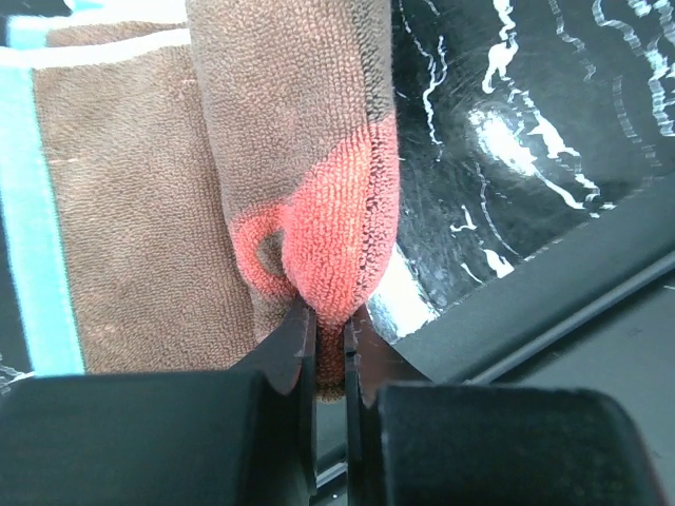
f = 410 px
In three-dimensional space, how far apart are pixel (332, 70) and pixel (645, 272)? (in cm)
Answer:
17.1 cm
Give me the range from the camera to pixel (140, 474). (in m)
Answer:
0.029 m
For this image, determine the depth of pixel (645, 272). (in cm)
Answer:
18.4 cm
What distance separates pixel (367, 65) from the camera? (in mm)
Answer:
105 mm
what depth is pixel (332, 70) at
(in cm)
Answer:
10.4 cm
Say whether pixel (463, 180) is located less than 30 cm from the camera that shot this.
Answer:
Yep
